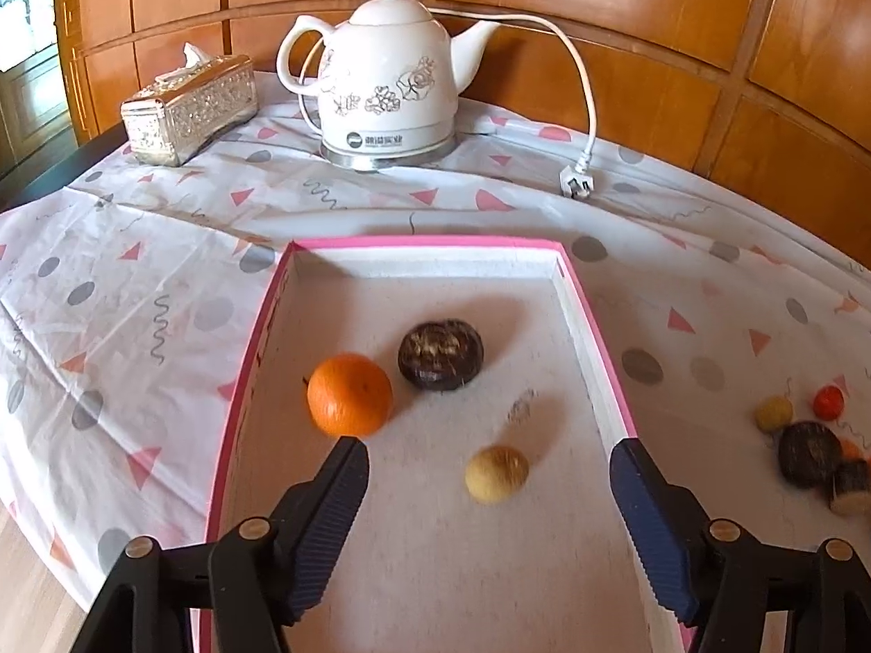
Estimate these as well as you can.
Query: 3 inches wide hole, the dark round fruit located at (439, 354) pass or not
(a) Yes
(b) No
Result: a
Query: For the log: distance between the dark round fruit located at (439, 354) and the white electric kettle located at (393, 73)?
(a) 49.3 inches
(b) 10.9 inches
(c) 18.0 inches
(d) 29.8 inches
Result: b
